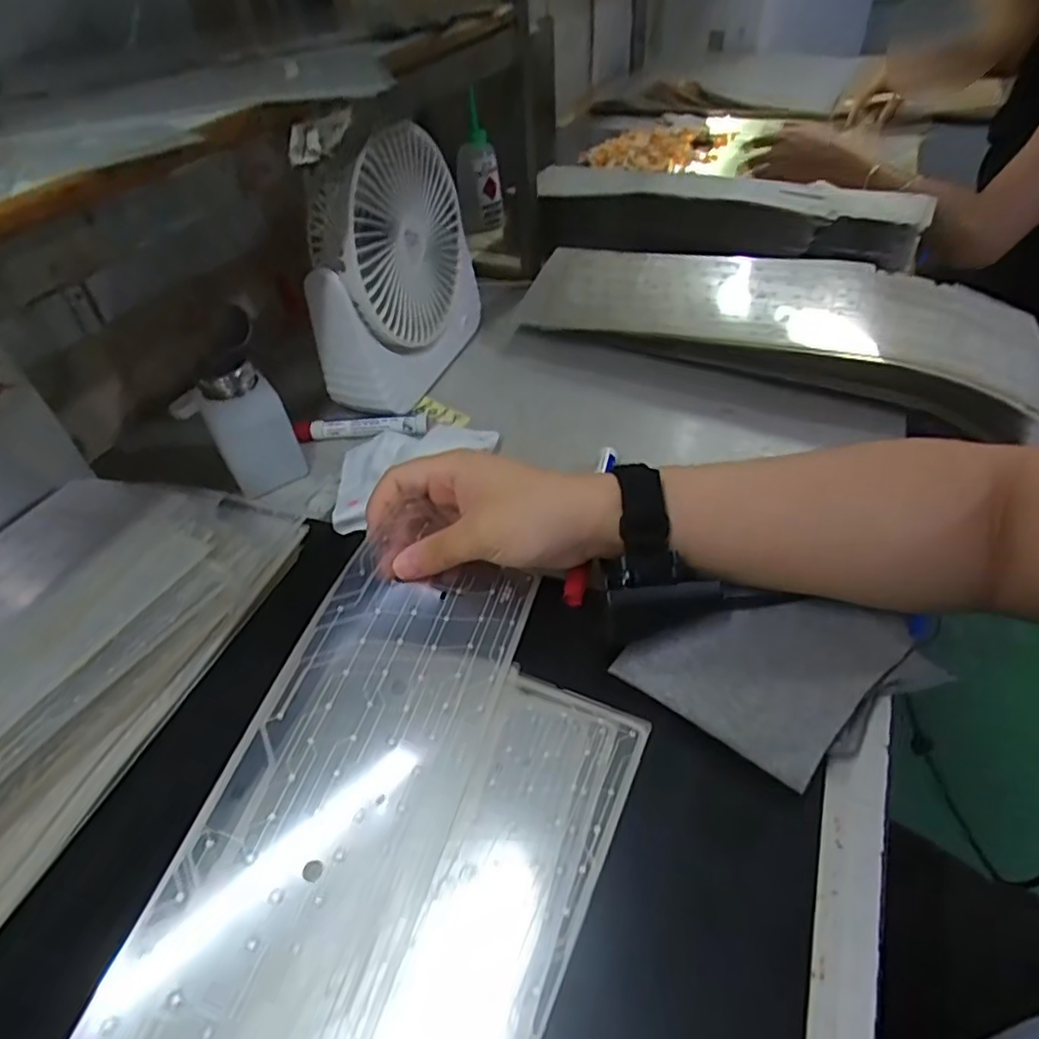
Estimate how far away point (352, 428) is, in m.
0.523
